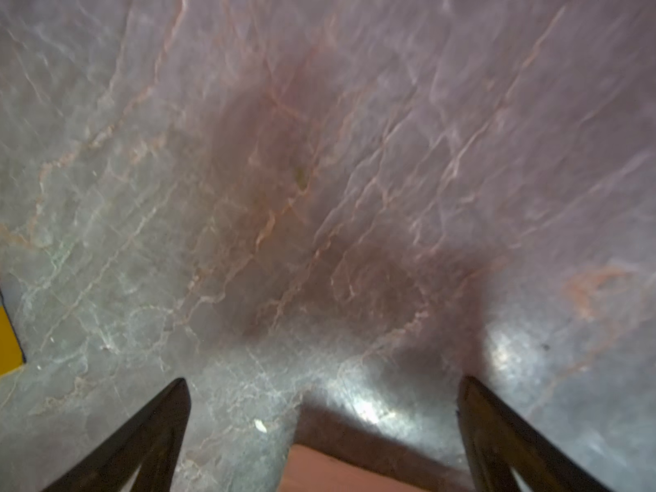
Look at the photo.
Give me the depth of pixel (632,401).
Along the camera's viewing axis, pixel (632,401) is 0.092 m out.

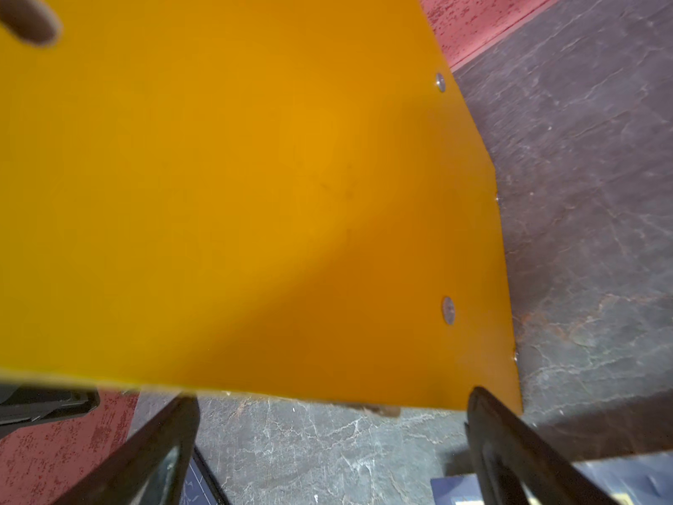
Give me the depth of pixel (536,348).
Along the camera's viewing axis, pixel (536,348) is 0.211 m out.

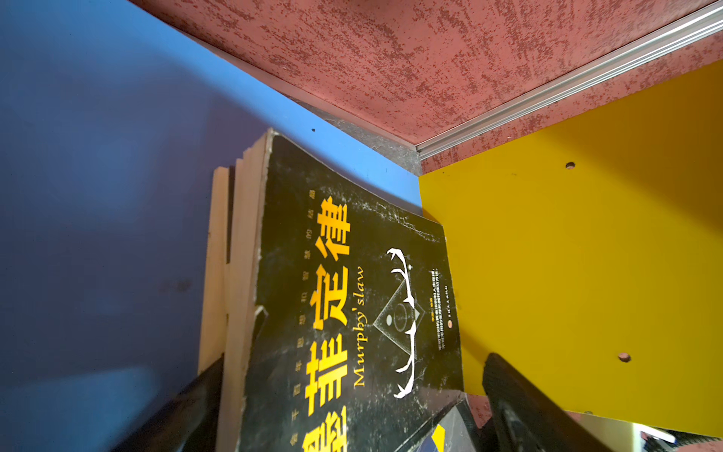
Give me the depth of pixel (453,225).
Along the camera's viewing axis, pixel (453,225) is 0.252 m out.

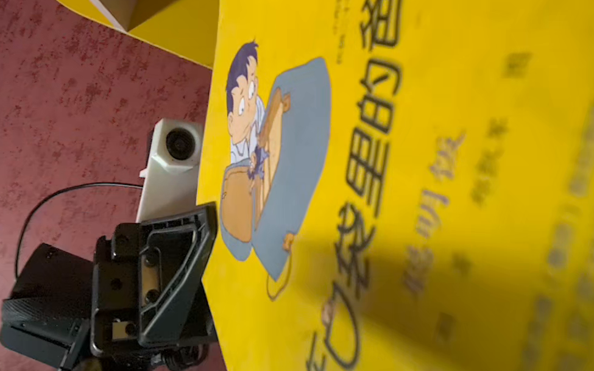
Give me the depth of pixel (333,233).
Along the camera's viewing axis, pixel (333,233) is 0.099 m out.

